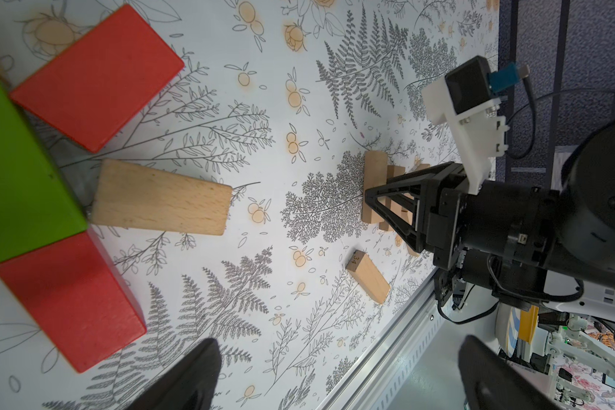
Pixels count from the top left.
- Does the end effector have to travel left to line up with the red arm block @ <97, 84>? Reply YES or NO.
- YES
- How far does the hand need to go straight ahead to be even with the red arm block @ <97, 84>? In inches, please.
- Approximately 2.2 in
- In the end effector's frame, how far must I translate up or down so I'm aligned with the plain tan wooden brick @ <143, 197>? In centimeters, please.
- Up 3.8 cm
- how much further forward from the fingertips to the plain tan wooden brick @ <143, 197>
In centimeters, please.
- Approximately 4.9 cm
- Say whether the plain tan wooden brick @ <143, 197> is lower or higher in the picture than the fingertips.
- Higher
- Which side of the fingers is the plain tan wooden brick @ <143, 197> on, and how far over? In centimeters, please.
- Left 9.5 cm
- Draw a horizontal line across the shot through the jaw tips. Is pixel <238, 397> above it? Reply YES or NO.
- NO
